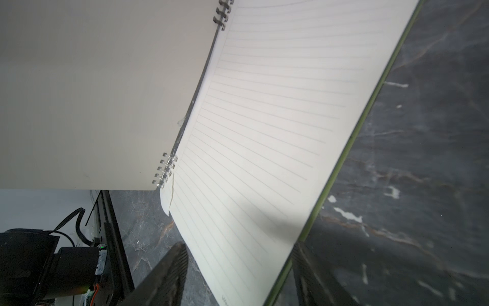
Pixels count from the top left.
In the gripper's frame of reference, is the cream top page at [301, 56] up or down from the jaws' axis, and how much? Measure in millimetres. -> Up 91 millimetres
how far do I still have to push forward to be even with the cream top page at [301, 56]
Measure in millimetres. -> 88 millimetres
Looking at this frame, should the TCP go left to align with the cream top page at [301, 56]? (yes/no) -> No
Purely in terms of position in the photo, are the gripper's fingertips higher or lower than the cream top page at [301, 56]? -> Lower
